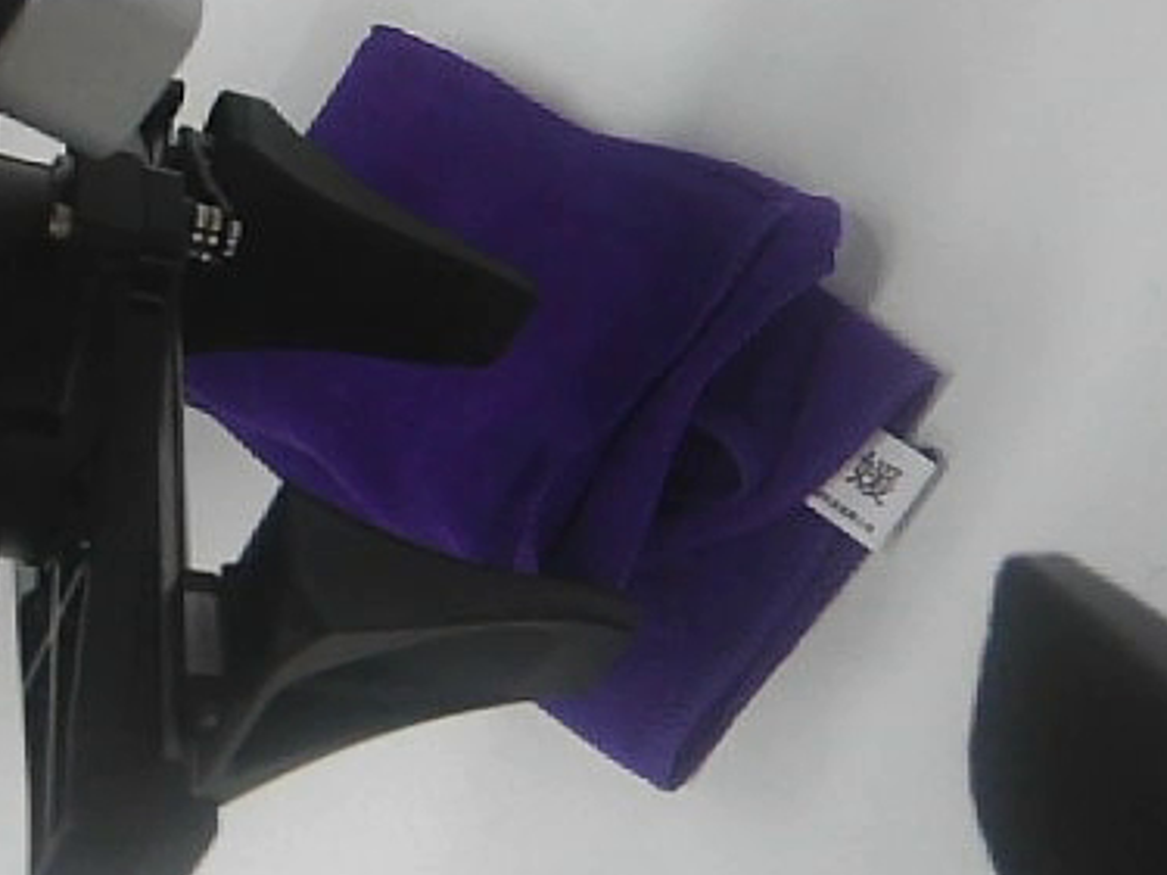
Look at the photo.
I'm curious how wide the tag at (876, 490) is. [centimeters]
1.8cm

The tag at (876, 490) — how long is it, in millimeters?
25mm

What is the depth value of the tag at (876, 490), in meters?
0.362m

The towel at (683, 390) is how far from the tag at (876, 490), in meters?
0.050m

